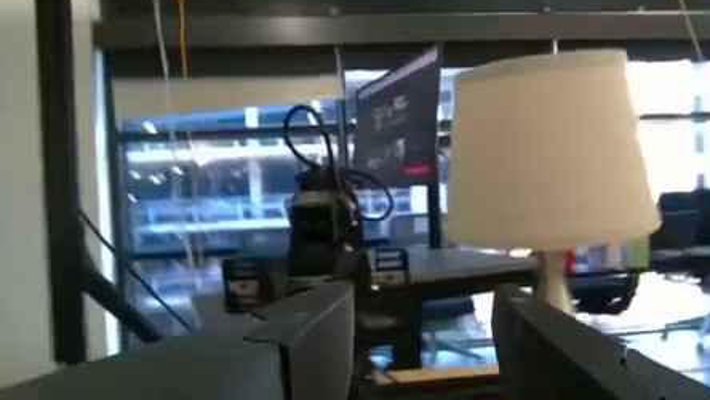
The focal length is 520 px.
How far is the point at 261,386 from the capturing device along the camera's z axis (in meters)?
0.062

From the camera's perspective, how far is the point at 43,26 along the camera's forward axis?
0.699 meters

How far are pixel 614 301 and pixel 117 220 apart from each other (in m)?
3.175

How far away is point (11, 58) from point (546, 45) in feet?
10.394

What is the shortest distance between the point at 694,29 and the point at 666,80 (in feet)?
1.397

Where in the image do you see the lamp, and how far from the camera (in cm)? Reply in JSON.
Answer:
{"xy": [550, 159], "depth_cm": 54.4}

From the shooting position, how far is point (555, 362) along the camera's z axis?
74 mm

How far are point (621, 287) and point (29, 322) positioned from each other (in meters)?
3.409

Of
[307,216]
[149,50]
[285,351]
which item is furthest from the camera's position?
[149,50]

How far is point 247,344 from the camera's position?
0.231 ft

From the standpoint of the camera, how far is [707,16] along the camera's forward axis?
3566mm

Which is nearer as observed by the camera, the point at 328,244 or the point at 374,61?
the point at 328,244

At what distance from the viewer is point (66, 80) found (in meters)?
0.708

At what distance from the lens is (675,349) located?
124.74 inches

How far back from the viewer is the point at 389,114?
139.6cm

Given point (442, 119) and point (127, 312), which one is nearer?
point (127, 312)

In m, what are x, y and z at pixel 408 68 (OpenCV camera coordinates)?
(0.136, -0.330, 1.307)

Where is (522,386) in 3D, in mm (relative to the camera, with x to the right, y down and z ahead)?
(29, 32, 87)
